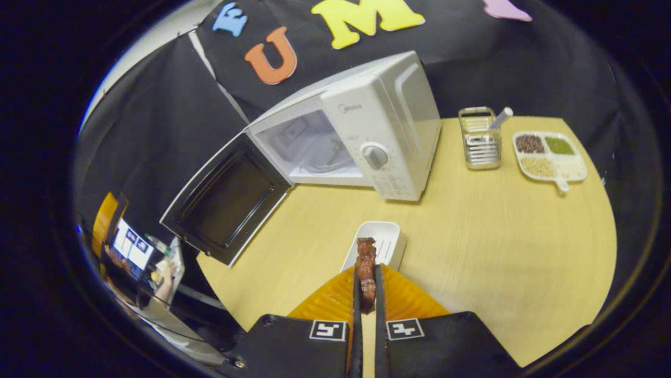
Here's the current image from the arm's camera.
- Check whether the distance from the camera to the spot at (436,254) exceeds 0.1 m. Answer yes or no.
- yes
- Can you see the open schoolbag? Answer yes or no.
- no
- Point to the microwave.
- (387,131)
